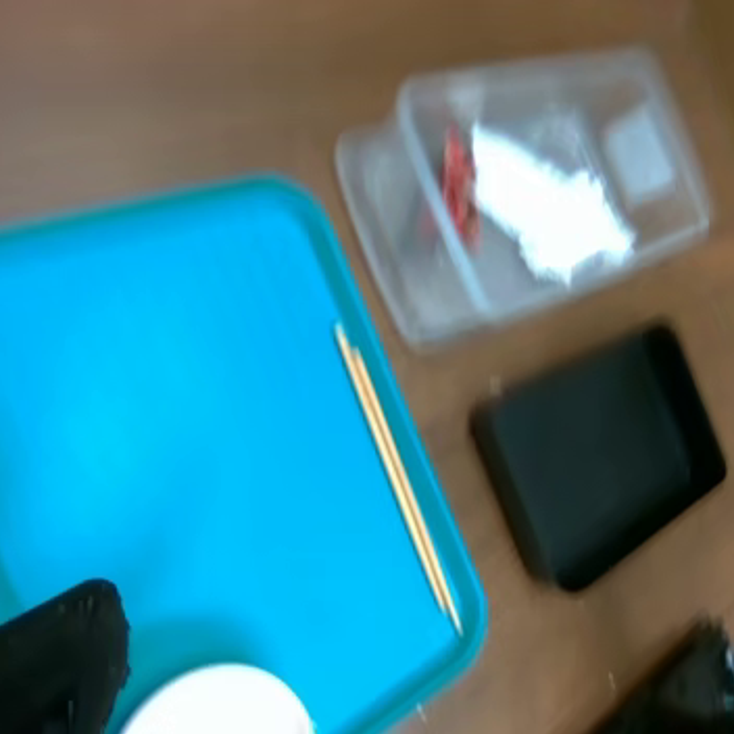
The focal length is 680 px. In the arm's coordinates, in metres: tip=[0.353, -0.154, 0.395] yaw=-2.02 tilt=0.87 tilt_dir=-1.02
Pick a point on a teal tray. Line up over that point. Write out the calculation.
Teal tray: at (101, 343)
Where the gripper would land: (95, 554)
Error right in the picture ≈ -0.013 m
Error up in the picture ≈ 0.135 m
Picture right, in the arm's axes = (cos(yaw), sin(yaw)) = (cos(-2.02), sin(-2.02)) = (-0.434, -0.901)
Picture up, in the arm's axes = (-sin(yaw), cos(yaw)) = (0.901, -0.434)
Move = error right · picture right + error up · picture up = -0.013 · (-0.434, -0.901) + 0.135 · (0.901, -0.434) = (0.127, -0.047) m
Target = tip + move = (0.353, -0.154) + (0.127, -0.047) = (0.480, -0.201) m
Length of the move = √(0.127² + (-0.047)²) = 0.135 m
Lined up already (within 0.02 m)? 0.135 ≥ 0.02, so no
